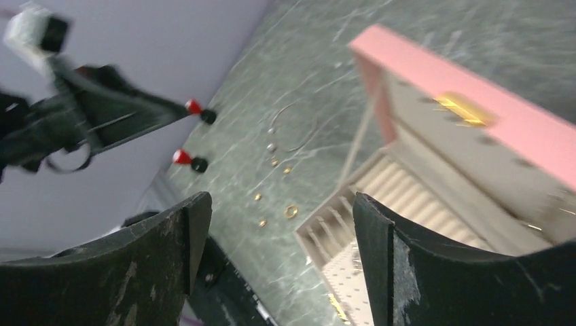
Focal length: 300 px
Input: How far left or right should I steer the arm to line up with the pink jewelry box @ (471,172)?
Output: 16.6 centimeters right
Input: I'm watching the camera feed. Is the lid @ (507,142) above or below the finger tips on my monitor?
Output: above
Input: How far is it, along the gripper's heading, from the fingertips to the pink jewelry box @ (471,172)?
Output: around 8.1 centimeters
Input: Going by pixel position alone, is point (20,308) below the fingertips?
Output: yes
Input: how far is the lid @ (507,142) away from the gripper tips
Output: around 12.5 centimeters
